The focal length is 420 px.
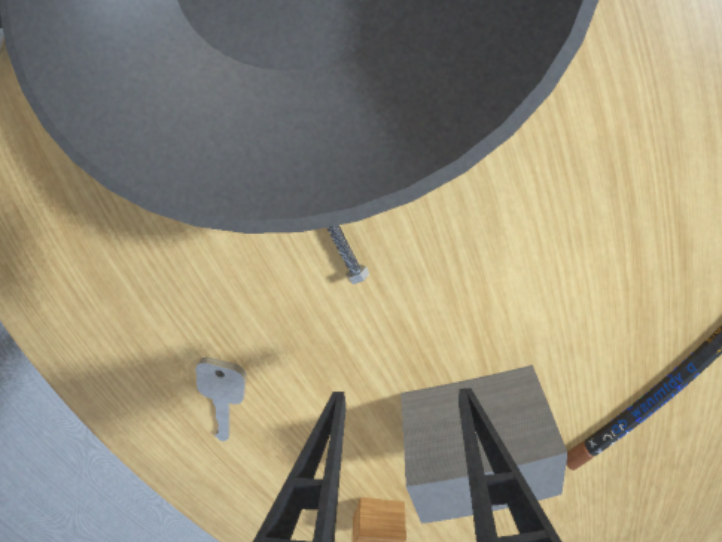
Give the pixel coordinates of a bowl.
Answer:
(292, 40)

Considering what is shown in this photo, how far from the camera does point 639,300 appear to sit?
135 millimetres

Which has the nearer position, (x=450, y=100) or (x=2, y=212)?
(x=450, y=100)

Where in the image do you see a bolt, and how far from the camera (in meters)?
(347, 256), 0.126 meters

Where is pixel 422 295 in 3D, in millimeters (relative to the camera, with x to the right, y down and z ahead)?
(20, 8, 137)

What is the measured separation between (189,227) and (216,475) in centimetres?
14.2

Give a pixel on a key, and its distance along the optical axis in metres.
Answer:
(221, 389), 0.159 metres

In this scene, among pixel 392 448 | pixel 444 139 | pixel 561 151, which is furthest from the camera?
pixel 392 448

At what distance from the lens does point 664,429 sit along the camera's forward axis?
175mm

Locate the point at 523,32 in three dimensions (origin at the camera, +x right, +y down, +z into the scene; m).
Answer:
(0.032, -0.048, 0.072)

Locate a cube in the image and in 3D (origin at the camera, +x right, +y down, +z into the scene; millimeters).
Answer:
(378,526), at (7, 127, 185)

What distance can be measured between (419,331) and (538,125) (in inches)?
3.07

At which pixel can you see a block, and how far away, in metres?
[444,447], 0.131 metres

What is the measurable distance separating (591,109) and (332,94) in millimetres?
75

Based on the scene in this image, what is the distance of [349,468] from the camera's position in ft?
0.612

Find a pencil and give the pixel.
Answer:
(669,383)

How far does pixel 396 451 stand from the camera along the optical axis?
0.179 meters

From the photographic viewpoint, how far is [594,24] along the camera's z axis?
9.2cm

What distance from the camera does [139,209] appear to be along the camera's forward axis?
0.127 meters

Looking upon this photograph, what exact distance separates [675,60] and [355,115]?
101mm

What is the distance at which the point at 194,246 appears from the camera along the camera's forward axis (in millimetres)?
132

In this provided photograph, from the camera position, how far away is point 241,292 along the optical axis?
14.0 centimetres
